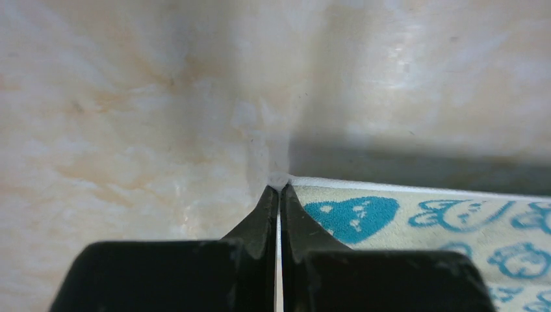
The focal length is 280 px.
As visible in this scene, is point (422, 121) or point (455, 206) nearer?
point (422, 121)

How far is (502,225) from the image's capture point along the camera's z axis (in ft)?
0.607

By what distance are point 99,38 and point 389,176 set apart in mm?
172

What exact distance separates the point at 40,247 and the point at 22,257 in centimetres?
2.5

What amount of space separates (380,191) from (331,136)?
4.7 centimetres

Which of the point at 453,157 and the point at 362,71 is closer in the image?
the point at 362,71

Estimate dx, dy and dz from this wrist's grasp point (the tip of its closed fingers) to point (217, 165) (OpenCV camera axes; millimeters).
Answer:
(-38, -14, 22)

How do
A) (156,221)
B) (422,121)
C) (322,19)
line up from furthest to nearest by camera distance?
(156,221)
(422,121)
(322,19)

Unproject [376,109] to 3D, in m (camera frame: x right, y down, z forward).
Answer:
(0.051, -0.025, 0.148)

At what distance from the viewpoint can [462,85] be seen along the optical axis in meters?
0.139

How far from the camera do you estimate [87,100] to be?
14.7cm

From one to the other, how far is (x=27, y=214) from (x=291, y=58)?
217mm

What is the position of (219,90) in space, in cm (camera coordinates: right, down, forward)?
(-3.1, -3.3, 14.3)

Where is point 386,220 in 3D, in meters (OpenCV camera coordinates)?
(0.068, 0.042, 0.181)

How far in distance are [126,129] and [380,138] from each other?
0.143 m

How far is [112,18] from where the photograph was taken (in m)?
0.124

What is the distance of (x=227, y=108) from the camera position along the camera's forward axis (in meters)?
0.149

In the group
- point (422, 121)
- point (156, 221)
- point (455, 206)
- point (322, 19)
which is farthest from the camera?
point (156, 221)

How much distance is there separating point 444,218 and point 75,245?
273 millimetres

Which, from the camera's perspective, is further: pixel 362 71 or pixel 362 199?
pixel 362 199

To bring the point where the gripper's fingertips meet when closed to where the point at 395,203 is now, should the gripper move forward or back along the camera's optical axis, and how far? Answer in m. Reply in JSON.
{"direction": "forward", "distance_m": 0.024}

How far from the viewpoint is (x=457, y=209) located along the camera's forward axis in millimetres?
177

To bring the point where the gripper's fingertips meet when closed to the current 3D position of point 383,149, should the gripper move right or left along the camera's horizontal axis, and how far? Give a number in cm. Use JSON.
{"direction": "right", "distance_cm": 6.0}

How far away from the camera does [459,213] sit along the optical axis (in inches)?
7.04

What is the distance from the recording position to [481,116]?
0.149 meters

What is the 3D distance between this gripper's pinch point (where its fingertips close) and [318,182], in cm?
2.8

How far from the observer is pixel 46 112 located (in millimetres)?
151
